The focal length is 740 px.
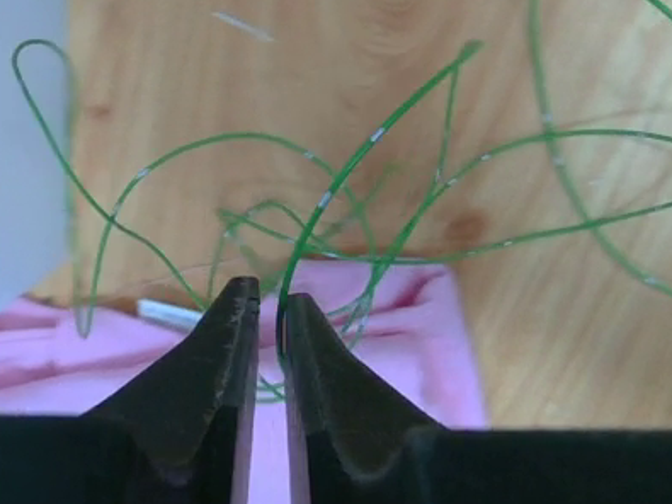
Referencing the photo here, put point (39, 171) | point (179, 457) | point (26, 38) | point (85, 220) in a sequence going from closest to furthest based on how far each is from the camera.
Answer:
point (179, 457)
point (26, 38)
point (39, 171)
point (85, 220)

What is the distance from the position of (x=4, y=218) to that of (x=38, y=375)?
89 millimetres

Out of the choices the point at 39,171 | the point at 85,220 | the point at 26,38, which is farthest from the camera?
the point at 85,220

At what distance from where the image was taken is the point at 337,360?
4.14 inches

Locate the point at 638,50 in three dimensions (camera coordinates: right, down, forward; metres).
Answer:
(0.092, -0.062, 0.230)

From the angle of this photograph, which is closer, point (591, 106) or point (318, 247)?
point (591, 106)

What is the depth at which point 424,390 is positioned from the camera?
0.269 meters

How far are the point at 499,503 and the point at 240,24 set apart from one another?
234 mm

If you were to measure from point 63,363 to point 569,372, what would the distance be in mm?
197

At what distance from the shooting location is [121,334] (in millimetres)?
291

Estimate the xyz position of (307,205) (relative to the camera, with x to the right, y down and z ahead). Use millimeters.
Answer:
(-11, -17, 270)

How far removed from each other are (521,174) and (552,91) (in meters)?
0.029

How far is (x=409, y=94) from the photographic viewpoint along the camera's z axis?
248 mm

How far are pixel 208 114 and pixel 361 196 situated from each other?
63 mm

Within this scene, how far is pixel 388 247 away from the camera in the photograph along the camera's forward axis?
0.885 feet

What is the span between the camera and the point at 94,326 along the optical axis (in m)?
0.293

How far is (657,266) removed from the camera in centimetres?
25.5

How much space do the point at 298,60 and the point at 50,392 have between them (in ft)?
0.551

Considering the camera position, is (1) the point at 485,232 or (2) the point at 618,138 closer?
(2) the point at 618,138

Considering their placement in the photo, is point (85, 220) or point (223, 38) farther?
point (85, 220)

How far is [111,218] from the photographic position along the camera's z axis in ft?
0.941

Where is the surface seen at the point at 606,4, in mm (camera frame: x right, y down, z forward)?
(82, -75, 226)

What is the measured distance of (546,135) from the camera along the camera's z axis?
24.5 centimetres
